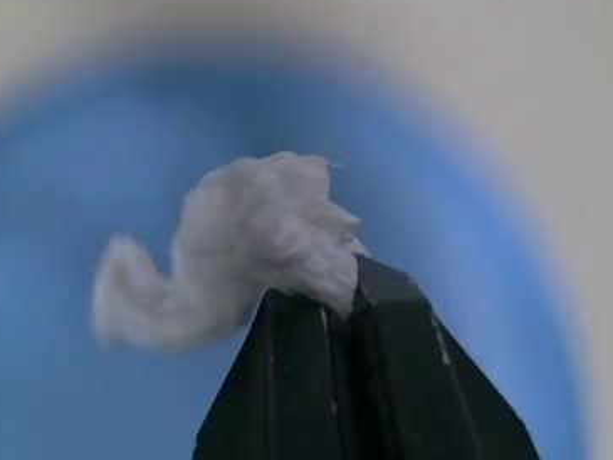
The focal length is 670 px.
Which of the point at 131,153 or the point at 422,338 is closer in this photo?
the point at 422,338

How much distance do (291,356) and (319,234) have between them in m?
0.021

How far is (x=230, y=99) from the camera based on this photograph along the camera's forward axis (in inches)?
6.78

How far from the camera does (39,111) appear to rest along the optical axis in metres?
0.149

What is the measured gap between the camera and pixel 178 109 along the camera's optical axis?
0.541 feet

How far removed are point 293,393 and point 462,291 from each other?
0.129 m

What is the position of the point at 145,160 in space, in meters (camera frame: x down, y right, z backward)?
(-0.017, -0.038, -0.156)

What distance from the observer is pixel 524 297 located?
0.196 metres

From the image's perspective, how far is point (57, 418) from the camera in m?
0.138

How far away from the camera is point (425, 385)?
0.066m

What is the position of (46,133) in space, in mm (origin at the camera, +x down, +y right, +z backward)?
(-22, -60, -148)

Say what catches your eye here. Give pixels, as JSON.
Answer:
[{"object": "crumpled white tissue wad", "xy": [220, 259]}]

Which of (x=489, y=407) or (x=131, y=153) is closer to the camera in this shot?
(x=489, y=407)

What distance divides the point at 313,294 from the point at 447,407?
0.022 metres

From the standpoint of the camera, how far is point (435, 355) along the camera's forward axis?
0.069 m

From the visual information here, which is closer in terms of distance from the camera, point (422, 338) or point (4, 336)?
point (422, 338)

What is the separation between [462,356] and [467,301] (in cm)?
11.8

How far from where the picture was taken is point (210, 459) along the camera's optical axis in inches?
2.47
